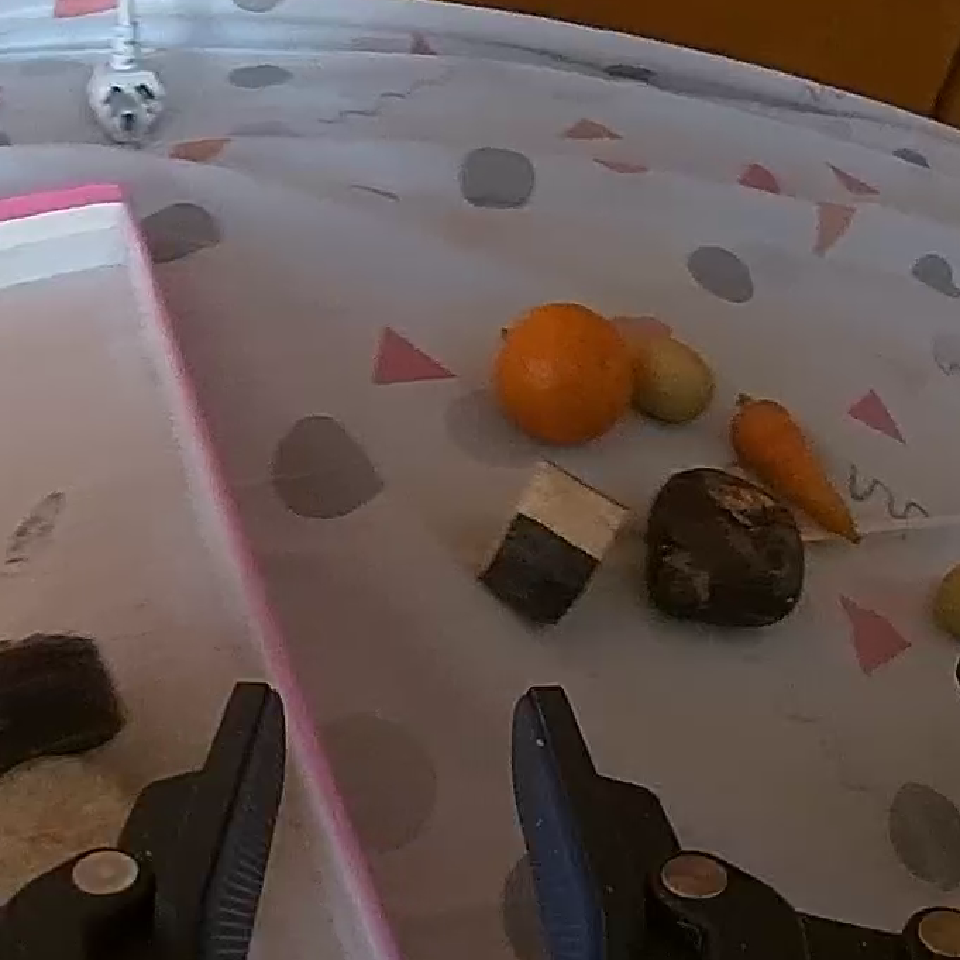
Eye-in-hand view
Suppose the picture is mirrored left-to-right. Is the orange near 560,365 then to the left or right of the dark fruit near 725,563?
right
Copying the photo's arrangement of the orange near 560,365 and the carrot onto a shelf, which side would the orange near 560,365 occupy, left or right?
left
